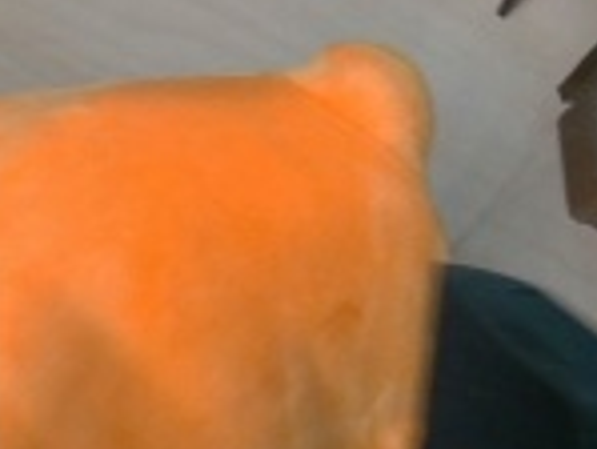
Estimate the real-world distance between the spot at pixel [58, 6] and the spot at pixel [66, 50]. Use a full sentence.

The distance separating the spot at pixel [58, 6] and the spot at pixel [66, 50] is roughly 1.7 centimetres.

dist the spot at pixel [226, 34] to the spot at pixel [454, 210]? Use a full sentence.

The straight-line distance between the spot at pixel [226, 34] and the spot at pixel [454, 210] is 8.7 centimetres.

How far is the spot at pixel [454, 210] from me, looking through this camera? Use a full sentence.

In this image, the depth of the spot at pixel [454, 210] is roughly 25.8 centimetres.

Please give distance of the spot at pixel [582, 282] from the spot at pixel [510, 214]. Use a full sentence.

The distance separating the spot at pixel [582, 282] and the spot at pixel [510, 214] is roughly 2.6 centimetres.

